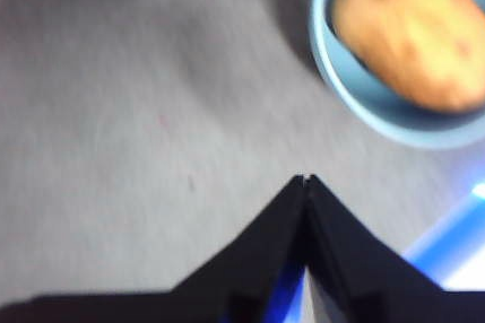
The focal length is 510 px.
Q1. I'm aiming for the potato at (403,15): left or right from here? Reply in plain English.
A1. Measured against the claw, the potato at (403,15) lies right.

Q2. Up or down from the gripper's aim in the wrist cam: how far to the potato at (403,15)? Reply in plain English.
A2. In the gripper's own frame, the potato at (403,15)'s up/down displacement from the approach line is 0.7 inches up.

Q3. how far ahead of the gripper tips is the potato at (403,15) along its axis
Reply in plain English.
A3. The axial distance from the jaws to the potato at (403,15) is 5.6 inches.

